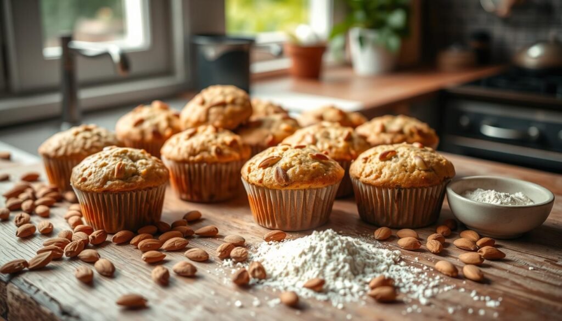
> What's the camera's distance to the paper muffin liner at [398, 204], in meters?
~0.640 meters
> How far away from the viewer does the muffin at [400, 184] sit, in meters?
~0.635 meters
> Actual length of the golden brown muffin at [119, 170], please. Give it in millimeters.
~70 millimeters
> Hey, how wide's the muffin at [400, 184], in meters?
~0.075 meters
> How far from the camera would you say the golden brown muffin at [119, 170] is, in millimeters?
~632 millimeters
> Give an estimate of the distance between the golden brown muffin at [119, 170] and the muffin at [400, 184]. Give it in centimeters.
~20.5 centimeters
